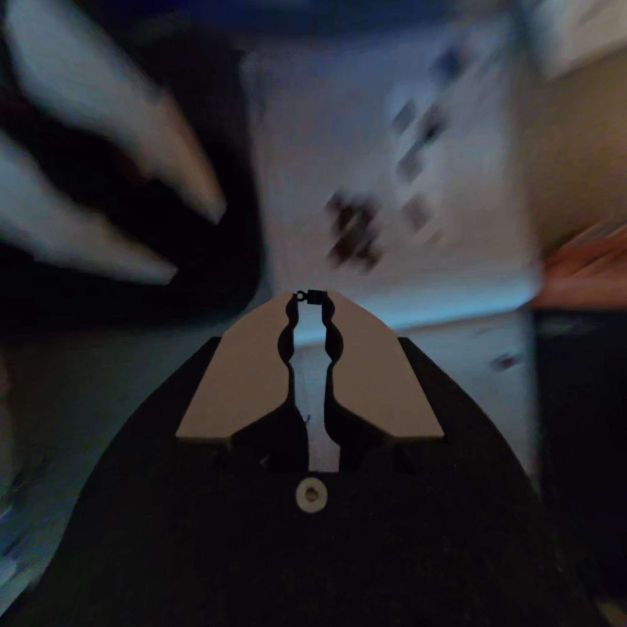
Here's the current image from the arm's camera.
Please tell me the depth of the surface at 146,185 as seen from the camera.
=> 165 mm
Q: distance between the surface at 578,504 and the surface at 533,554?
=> 195 mm
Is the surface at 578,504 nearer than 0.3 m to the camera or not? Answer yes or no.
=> yes
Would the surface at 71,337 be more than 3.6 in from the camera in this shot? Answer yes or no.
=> yes
